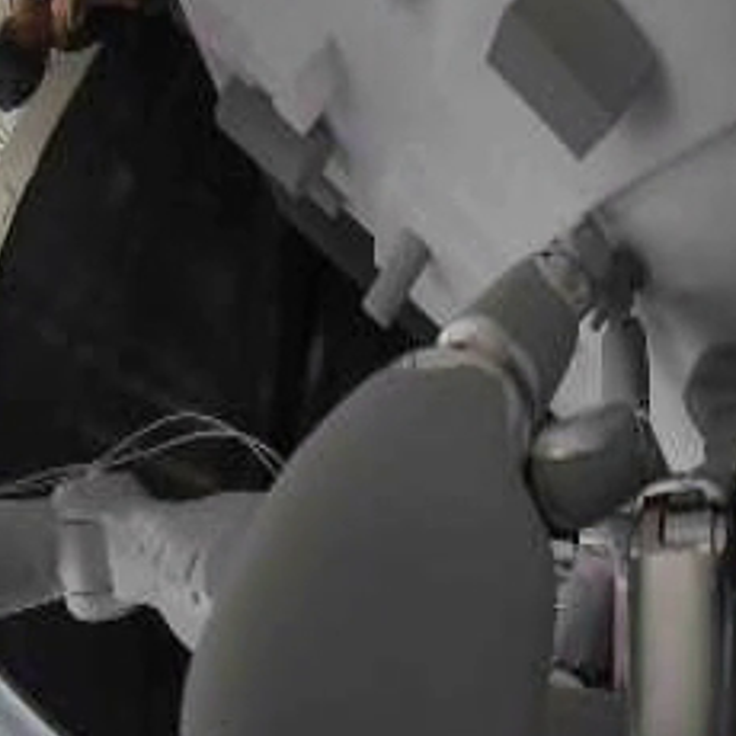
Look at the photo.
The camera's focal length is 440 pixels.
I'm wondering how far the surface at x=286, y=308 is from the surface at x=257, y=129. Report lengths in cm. 121.4
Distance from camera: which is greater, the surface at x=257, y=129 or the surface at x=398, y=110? surface at x=257, y=129
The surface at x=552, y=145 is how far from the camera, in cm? 9.4
